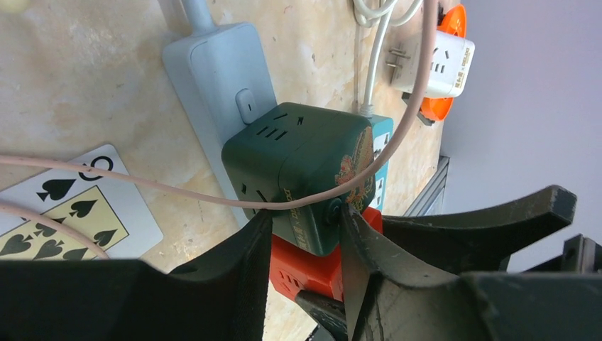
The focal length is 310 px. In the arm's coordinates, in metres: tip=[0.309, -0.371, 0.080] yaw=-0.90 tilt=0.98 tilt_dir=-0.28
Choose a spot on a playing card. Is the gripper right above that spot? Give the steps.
Playing card: at (94, 202)
Where the gripper would land: (228, 179)
Error right in the picture ≈ -0.067 m
Error up in the picture ≈ 0.007 m, after correcting for the viewing angle (in raw pixels, the point is below the landing spot)
Picture right, in the arm's axes = (cos(yaw), sin(yaw)) = (cos(-0.90), sin(-0.90)) = (0.622, -0.783)
Picture up, in the arm's axes = (-sin(yaw), cos(yaw)) = (0.783, 0.622)
Move = error right × picture right + error up × picture up = -0.067 × (0.622, -0.783) + 0.007 × (0.783, 0.622) = (-0.036, 0.057) m
Goal = tip + move = (0.309, -0.371) + (-0.036, 0.057) = (0.273, -0.314) m
Distance to move = √((-0.036)² + 0.057²) = 0.067 m
Lined up (within 0.02 m)? 0.067 ≥ 0.02, so no
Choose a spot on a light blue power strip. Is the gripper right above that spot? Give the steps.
Light blue power strip: at (381, 122)
Where the gripper would land: (228, 179)
Error right in the picture ≈ 0.165 m
Error up in the picture ≈ 0.010 m
Picture right, in the arm's axes = (cos(yaw), sin(yaw)) = (cos(-0.90), sin(-0.90)) = (0.622, -0.783)
Picture up, in the arm's axes = (-sin(yaw), cos(yaw)) = (0.783, 0.622)
Move = error right × picture right + error up × picture up = 0.165 × (0.622, -0.783) + 0.010 × (0.783, 0.622) = (0.110, -0.123) m
Goal = tip + move = (0.309, -0.371) + (0.110, -0.123) = (0.419, -0.494) m
Distance to move = √(0.110² + (-0.123)²) = 0.165 m
Lined up (within 0.02 m)? 0.165 ≥ 0.02, so no
